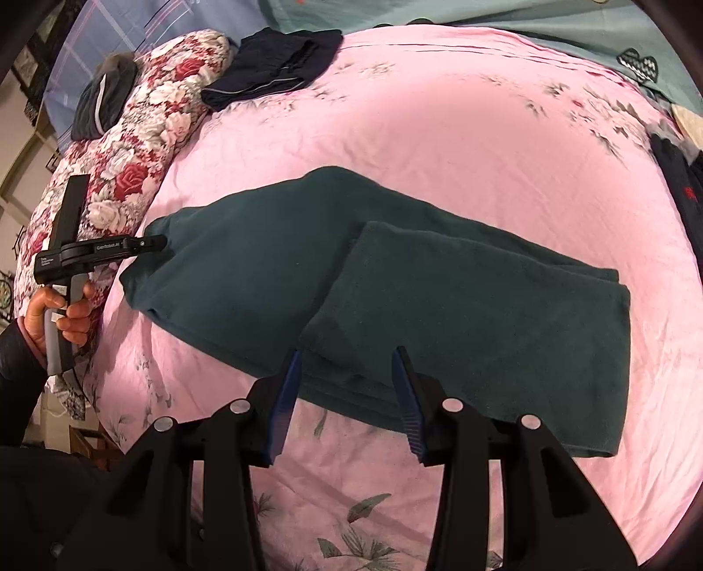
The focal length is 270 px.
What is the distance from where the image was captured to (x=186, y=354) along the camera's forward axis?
0.217m

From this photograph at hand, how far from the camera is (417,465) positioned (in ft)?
0.447

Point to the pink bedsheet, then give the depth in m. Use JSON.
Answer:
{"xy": [440, 145], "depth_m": 0.237}

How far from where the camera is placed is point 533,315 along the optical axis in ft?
0.497

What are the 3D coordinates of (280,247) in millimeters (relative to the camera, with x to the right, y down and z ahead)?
(-57, -35, 225)

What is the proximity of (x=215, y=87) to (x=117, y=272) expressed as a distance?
0.400 metres

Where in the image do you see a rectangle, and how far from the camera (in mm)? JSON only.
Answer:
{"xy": [475, 325], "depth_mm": 161}

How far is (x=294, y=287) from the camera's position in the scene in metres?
0.208

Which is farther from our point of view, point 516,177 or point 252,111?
point 252,111

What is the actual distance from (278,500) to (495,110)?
43.9cm

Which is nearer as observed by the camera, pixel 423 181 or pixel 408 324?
pixel 408 324

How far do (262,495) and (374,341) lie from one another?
143 millimetres

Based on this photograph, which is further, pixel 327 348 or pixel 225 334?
pixel 225 334

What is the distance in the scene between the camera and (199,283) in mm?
242

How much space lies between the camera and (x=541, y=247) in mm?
162

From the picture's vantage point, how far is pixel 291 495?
0.143 metres

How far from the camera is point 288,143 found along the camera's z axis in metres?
0.300

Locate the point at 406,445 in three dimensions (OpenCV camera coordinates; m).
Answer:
(0.036, 0.097, 0.144)

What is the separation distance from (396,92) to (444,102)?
6.9 cm
